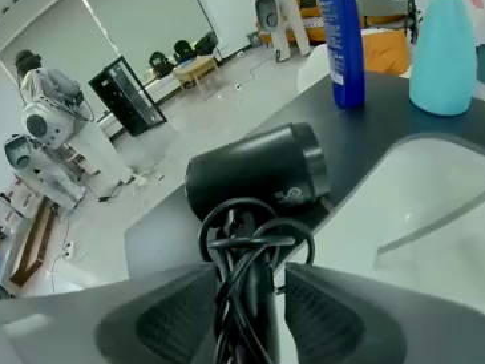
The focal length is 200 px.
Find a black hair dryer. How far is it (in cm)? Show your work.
Location: (257, 173)
Edges: (187, 198), (323, 156)
Span in pixels = √((323 - 187)² + (198 - 156)²) = 142 px
True span ≈ 11.3 cm
Depth = focal length × true span / span in pixels = 200 × 11.3 / 142 = 15.9 cm
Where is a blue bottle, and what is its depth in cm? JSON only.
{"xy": [338, 31], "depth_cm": 18.2}
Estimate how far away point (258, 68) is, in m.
2.86
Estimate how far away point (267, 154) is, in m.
0.15
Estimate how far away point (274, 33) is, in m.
2.40
